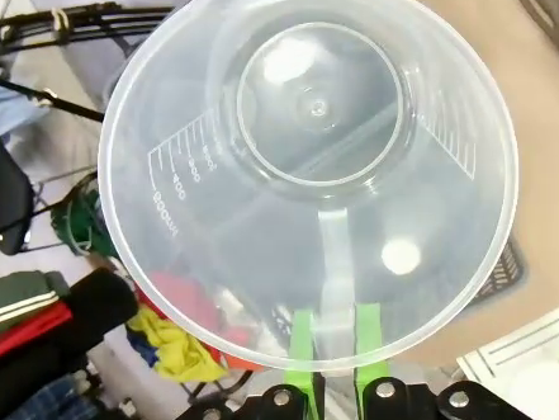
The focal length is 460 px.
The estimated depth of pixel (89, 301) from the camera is 1.4 m.
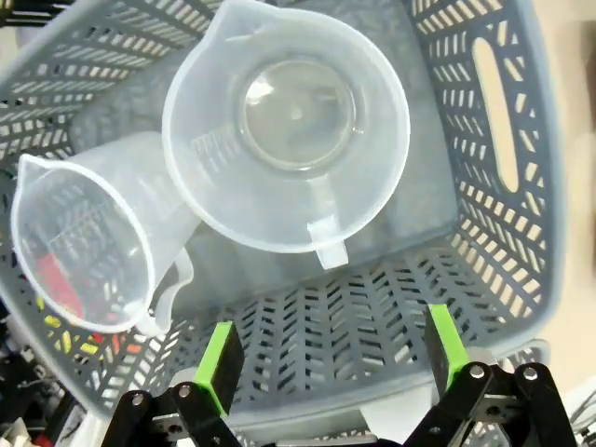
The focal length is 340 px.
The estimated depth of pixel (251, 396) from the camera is 0.2 m.
